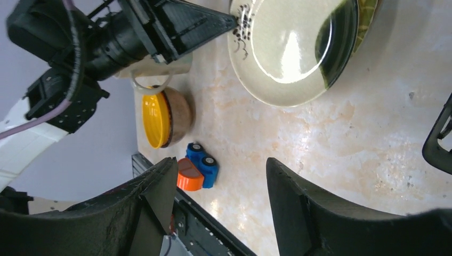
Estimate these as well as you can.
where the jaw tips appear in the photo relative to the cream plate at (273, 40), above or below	Below
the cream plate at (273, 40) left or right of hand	Right
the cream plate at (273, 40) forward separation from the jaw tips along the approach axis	0.17 m
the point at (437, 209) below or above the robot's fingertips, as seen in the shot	Below
